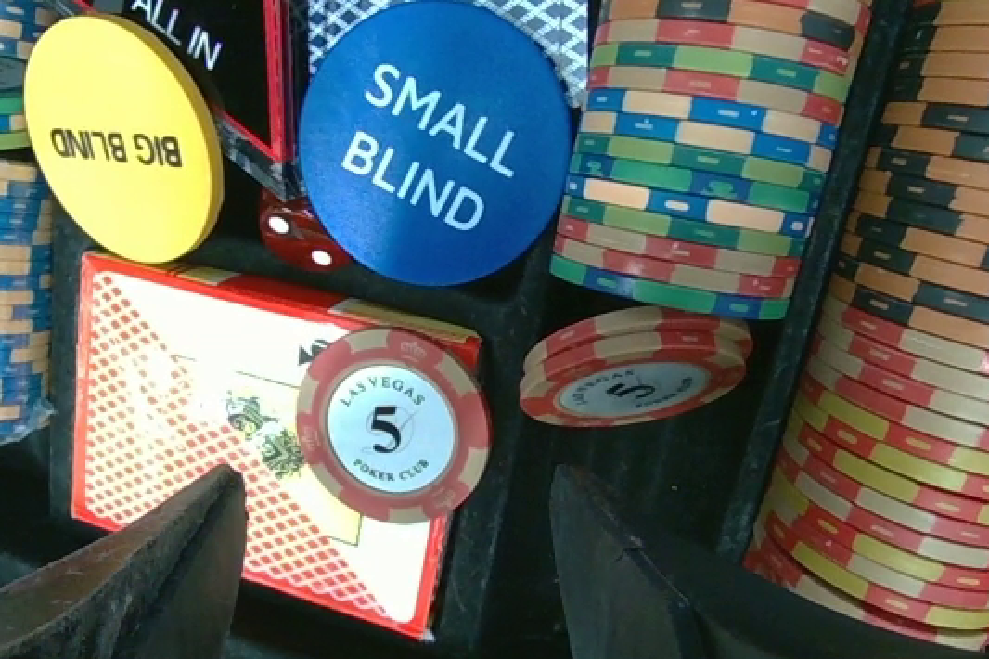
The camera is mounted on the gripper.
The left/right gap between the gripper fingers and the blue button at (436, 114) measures six millimetres to the right.
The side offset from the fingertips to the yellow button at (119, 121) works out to fifty-four millimetres to the left.
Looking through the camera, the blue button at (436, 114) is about one hundred thirty-eight millimetres away.
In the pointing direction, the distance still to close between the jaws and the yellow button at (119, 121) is fifty-three millimetres.
